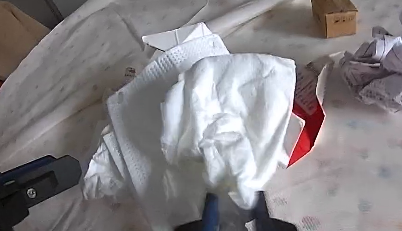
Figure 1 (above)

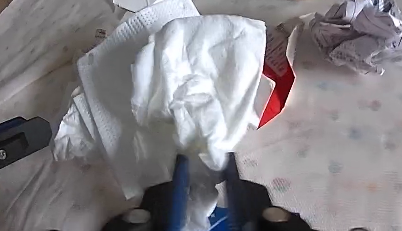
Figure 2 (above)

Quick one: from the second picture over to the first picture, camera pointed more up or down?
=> Up
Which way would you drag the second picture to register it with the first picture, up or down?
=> Down
